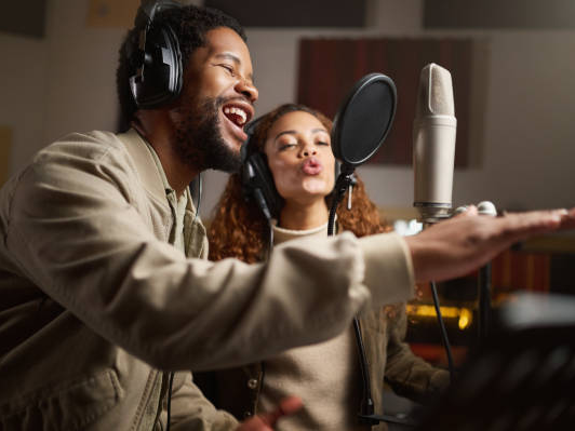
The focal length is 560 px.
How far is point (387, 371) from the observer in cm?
164

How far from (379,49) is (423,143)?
335 cm

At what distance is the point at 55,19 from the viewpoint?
431 cm

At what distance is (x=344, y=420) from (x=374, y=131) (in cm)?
91

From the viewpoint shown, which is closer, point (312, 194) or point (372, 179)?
point (312, 194)

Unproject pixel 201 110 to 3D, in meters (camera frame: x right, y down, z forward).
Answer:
(-0.19, -0.23, 1.22)

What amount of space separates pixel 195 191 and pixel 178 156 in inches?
84.8

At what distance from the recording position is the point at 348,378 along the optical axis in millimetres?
1599

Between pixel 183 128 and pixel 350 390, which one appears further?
pixel 350 390

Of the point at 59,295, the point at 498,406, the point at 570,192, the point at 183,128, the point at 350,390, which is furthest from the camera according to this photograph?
the point at 570,192

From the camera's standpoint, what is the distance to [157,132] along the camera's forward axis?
1.22m

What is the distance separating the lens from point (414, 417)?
0.44 meters

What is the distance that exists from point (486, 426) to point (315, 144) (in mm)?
1419

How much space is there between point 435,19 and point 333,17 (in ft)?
2.43

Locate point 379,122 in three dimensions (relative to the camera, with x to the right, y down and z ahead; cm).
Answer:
(17, -17, 104)

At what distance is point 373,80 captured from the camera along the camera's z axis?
996 mm

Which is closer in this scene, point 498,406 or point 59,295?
point 498,406

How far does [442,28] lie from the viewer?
4.03 m

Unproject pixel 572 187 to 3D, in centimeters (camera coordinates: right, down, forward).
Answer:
(194, -19, 379)

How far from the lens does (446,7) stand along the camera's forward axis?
4.03 meters

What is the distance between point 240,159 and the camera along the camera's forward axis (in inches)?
51.4

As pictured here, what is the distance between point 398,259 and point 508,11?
3.91 m

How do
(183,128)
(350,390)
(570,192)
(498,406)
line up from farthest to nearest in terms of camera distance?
(570,192) → (350,390) → (183,128) → (498,406)
